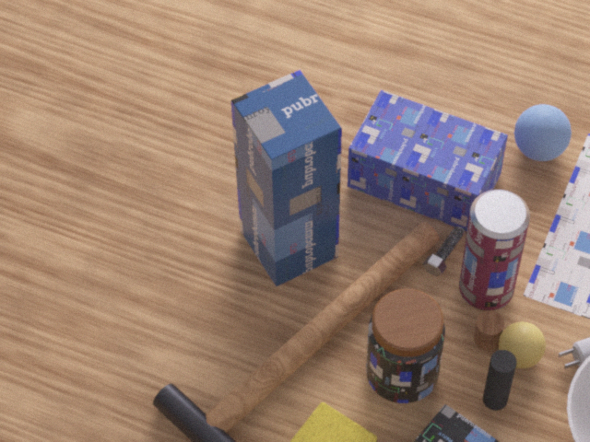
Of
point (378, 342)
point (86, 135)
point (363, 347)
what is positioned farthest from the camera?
point (86, 135)

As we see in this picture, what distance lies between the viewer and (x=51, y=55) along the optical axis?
5.349ft

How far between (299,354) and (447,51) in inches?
16.20

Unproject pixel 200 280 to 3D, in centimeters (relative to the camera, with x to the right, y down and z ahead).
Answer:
(-9.1, 5.7, 147.4)

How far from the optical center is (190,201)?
152.5 centimetres

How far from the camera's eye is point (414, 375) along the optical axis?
1348 millimetres

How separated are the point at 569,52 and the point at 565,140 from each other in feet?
0.497

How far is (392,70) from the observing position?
1615 millimetres

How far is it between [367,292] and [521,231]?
0.559 feet

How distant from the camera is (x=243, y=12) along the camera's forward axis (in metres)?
1.661

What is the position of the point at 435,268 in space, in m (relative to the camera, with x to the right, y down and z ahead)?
(0.134, 0.045, 1.461)

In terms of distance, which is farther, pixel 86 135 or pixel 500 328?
pixel 86 135

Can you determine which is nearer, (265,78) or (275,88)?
(275,88)

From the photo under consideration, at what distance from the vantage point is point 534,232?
150.1 cm

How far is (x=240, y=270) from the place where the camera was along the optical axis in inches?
58.26

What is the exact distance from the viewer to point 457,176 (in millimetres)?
1458

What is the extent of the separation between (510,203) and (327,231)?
0.181 m
